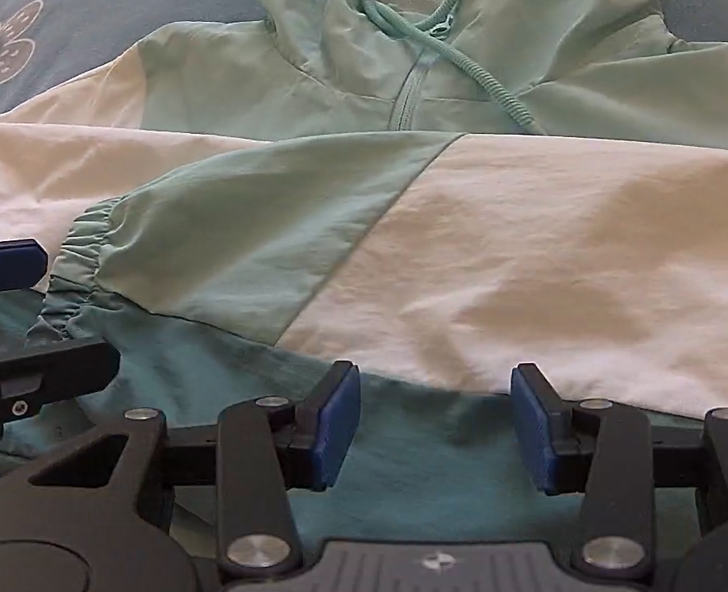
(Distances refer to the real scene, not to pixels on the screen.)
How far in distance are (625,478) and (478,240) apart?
134 mm

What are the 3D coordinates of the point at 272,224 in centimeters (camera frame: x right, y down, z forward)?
(-3.6, -2.7, 23.0)

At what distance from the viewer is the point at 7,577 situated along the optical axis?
0.169 ft

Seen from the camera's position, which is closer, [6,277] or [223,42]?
[6,277]

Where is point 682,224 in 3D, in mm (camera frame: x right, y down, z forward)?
(106, -23, 180)

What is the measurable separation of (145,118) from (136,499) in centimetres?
28.9

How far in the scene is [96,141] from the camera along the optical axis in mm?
299

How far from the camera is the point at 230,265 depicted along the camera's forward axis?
22.9cm

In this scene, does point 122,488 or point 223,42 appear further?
point 223,42

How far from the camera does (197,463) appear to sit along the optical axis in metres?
0.094

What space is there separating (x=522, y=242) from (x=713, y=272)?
2.57 inches

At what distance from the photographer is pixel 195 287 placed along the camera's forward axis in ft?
0.752

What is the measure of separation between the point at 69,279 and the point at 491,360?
0.570 feet

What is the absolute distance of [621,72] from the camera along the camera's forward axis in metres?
0.231

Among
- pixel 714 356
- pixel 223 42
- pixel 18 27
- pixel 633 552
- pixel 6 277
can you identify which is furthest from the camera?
pixel 18 27

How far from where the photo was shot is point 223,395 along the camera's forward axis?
8.12 inches

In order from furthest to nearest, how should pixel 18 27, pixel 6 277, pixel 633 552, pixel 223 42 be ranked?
pixel 18 27 → pixel 223 42 → pixel 6 277 → pixel 633 552

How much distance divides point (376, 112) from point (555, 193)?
0.100 meters

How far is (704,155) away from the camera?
0.610 ft

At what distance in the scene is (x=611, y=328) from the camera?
176 millimetres

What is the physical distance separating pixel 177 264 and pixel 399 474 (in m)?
0.120

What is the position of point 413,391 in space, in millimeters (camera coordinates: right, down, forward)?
(15, 30, 187)

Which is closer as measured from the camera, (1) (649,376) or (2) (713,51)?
(1) (649,376)
